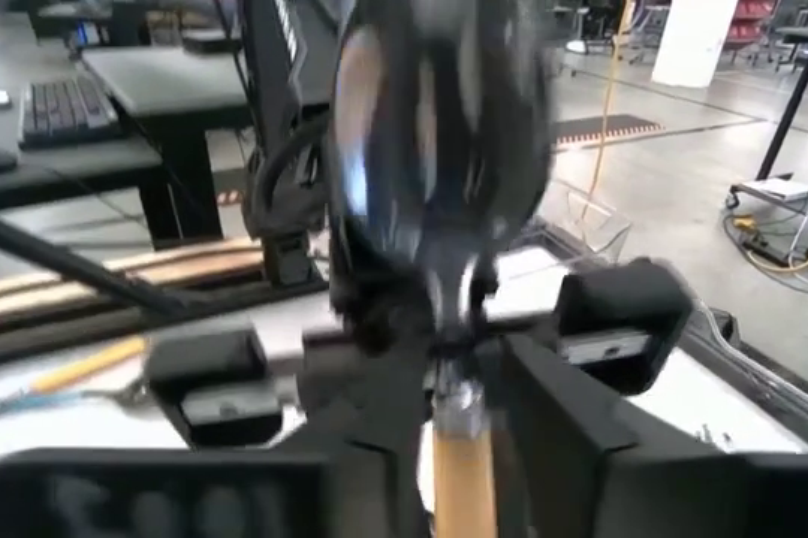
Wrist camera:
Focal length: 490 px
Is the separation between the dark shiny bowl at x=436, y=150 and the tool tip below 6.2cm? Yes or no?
yes
